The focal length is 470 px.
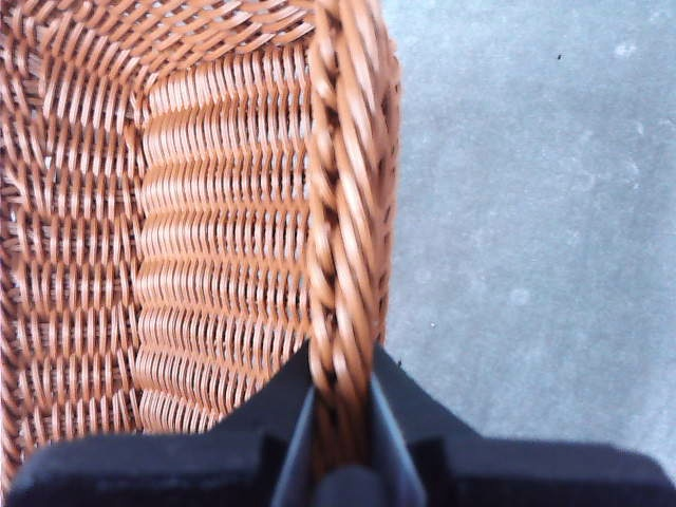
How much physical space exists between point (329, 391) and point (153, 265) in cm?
16.1

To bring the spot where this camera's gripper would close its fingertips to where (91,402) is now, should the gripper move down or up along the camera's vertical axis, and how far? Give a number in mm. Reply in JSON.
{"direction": "down", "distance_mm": 44}

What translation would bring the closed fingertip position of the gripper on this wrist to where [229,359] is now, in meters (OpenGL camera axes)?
(-0.046, -0.017, -0.055)

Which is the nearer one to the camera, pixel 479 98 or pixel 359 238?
pixel 359 238

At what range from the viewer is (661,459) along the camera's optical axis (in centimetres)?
23.9

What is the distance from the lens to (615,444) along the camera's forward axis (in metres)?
0.249

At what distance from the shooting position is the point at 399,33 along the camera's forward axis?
0.404 metres

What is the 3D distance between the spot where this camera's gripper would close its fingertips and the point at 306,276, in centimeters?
3.9

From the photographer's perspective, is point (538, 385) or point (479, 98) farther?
point (479, 98)

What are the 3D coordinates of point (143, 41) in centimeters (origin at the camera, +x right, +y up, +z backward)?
(-8.9, 9.2, -21.0)

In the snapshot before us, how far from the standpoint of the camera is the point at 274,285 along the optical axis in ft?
0.576

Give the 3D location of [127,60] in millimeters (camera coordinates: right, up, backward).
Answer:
(-102, 90, -224)

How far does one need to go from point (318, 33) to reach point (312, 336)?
61 millimetres

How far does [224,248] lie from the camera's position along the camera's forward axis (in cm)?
19.6

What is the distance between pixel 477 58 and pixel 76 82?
0.276 m

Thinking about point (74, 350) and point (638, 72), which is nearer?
point (74, 350)

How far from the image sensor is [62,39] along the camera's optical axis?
209mm

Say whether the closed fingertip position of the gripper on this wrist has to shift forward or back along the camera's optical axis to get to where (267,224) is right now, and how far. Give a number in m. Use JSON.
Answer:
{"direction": "forward", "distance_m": 0.048}

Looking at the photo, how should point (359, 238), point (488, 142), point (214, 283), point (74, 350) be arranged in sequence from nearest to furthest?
point (359, 238)
point (214, 283)
point (74, 350)
point (488, 142)

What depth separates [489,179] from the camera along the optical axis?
0.327m

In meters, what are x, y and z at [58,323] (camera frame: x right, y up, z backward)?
(-0.131, -0.033, -0.218)

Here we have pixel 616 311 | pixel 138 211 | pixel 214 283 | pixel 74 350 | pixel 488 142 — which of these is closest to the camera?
pixel 214 283

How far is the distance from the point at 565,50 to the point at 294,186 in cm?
26.8

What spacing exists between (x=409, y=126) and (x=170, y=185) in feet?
0.667

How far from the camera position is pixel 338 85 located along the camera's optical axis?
0.315ft

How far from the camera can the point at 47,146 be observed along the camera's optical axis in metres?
0.215

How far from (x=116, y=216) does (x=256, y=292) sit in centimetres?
10.2
